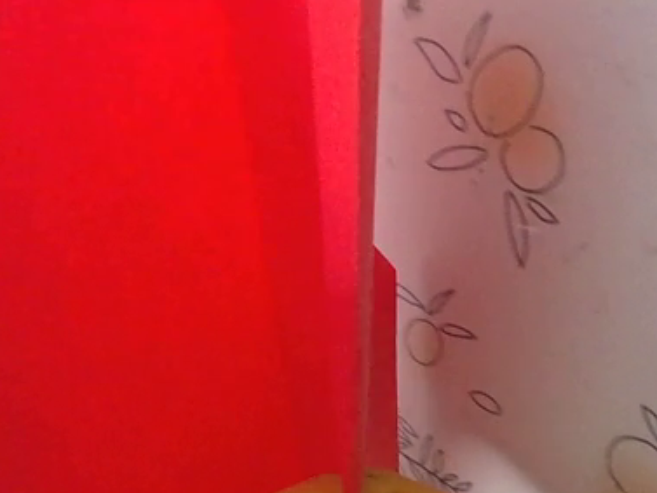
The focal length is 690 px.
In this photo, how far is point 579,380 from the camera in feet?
0.291

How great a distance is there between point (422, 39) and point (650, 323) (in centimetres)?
5.2

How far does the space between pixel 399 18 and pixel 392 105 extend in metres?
0.013

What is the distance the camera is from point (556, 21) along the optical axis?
8.4 cm

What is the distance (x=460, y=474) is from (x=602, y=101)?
0.204ft

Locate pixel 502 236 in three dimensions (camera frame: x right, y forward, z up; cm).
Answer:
(2.4, 9.5, 0.1)

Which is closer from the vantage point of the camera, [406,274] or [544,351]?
[544,351]

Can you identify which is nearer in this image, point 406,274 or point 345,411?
point 345,411

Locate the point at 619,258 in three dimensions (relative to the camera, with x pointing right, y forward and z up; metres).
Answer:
(0.035, 0.082, -0.001)

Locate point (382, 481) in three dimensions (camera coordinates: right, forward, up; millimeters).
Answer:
(7, 86, -30)

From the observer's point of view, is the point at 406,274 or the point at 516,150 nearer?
the point at 516,150

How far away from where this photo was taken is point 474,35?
95mm

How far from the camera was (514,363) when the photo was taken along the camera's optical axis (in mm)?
97

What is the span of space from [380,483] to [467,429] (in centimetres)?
2.6

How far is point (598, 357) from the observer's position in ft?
0.281

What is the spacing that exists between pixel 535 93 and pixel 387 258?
3.9 centimetres

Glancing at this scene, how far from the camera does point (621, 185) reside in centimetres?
8.0

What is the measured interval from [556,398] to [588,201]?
27 mm

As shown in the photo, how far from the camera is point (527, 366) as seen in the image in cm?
9.5

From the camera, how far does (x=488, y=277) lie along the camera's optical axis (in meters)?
0.099

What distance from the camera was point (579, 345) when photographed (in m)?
0.088
